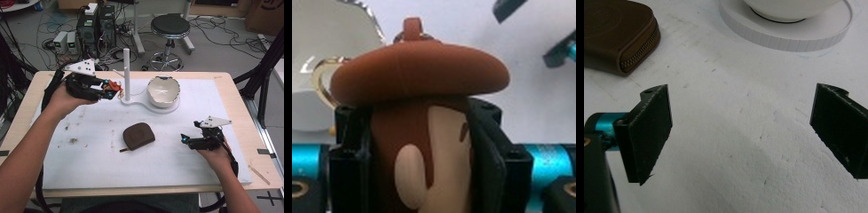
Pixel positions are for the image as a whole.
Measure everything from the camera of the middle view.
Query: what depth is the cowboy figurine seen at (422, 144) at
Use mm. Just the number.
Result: 84
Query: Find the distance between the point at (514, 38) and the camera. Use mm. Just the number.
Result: 473
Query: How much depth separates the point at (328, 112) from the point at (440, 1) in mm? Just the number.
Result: 210
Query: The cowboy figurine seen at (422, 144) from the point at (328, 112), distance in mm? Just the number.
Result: 248
